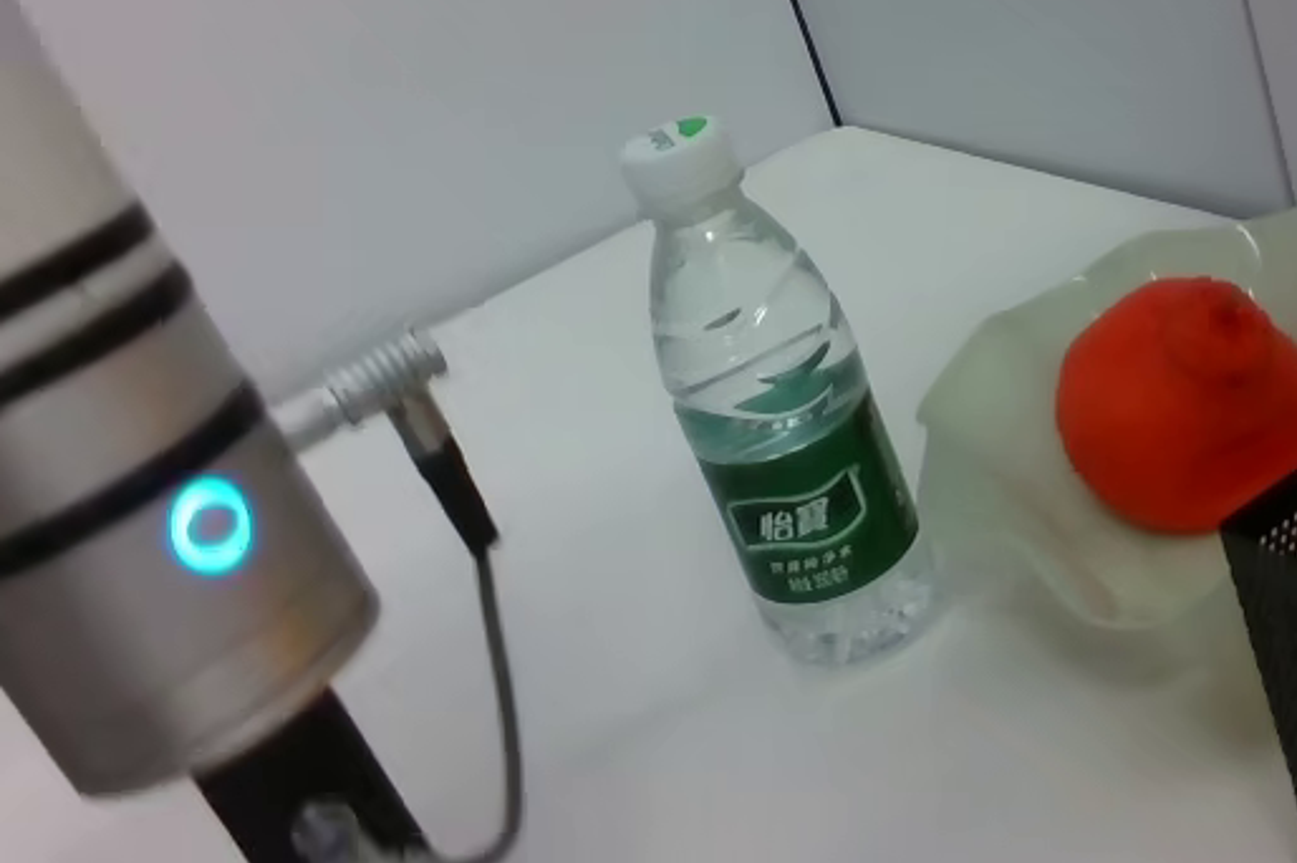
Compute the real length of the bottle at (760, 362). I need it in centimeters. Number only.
17.9
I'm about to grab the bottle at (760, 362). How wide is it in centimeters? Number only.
5.8
